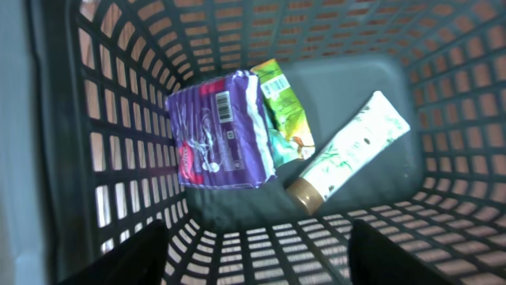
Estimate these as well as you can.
Question: Straight-line distance, gripper fingertips to the yellow-green packet? Reply in plain English.
Answer: My estimate: 10.1 inches.

Question: From the wrist camera, does the barcode at (224, 106) show up left or right of the gripper? Reply in plain English.
Answer: Easy: left.

